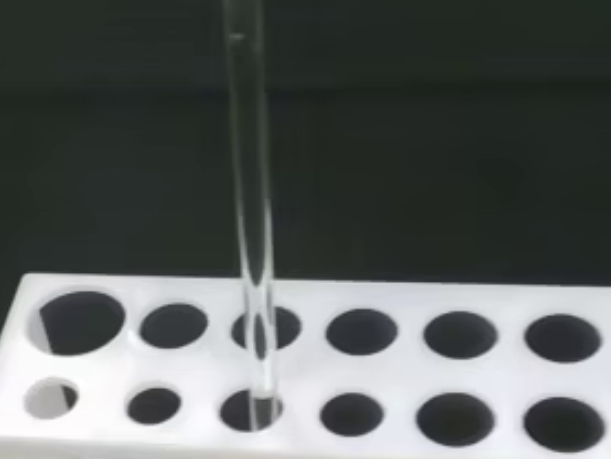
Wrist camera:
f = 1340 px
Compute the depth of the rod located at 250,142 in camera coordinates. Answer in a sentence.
I'd estimate 0.325 m.
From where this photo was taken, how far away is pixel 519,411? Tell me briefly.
Looks like 0.371 m.
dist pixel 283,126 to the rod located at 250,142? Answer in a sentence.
It's about 0.301 m.
